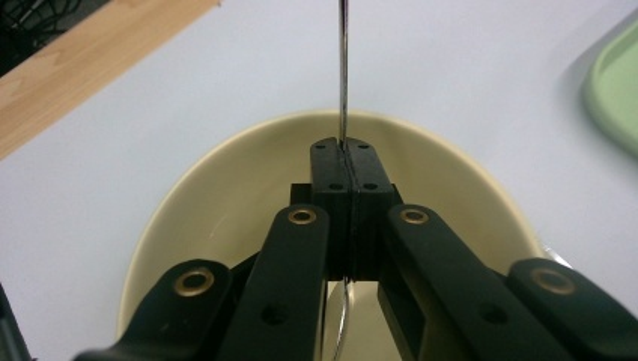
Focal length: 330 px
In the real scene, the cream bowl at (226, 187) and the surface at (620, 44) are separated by 21cm, point to point.
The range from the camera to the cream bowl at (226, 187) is 12cm.
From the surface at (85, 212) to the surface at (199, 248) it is 11cm.
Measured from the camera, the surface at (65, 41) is 27cm away.
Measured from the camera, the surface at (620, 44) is 17cm away.
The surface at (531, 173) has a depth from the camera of 16cm.
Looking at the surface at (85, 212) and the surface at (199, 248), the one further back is the surface at (85, 212).
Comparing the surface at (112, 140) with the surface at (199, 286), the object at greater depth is the surface at (112, 140).
